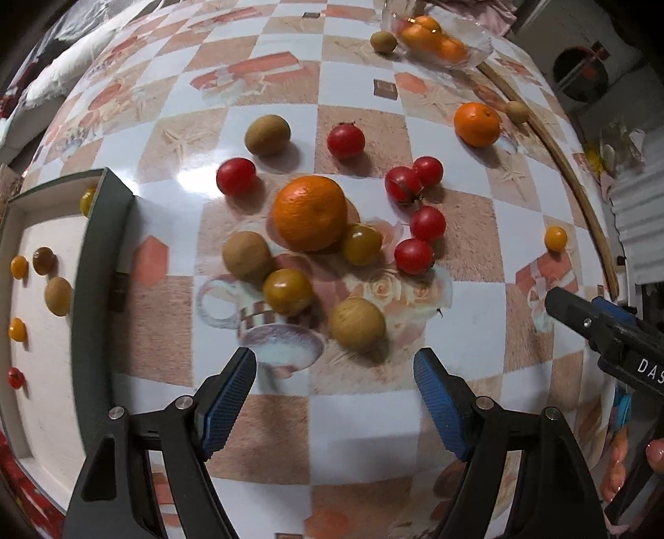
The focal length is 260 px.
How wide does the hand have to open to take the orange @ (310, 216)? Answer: Around 3.4 cm.
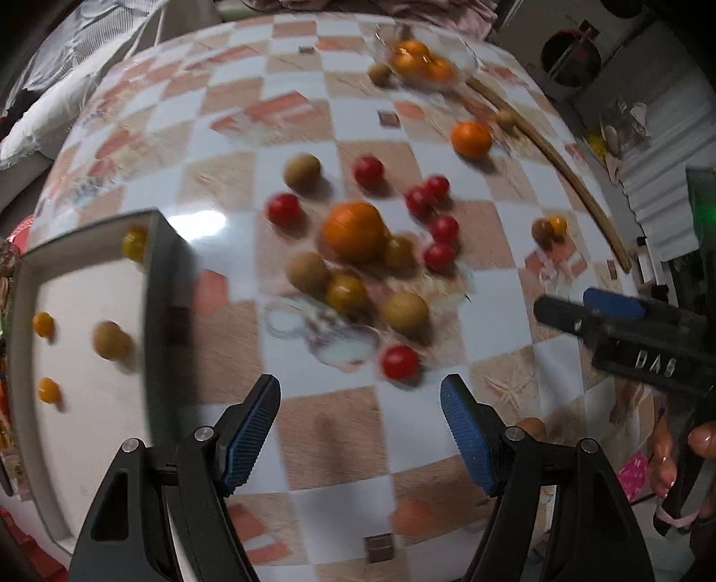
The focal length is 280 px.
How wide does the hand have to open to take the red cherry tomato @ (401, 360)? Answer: Around 2.2 cm.
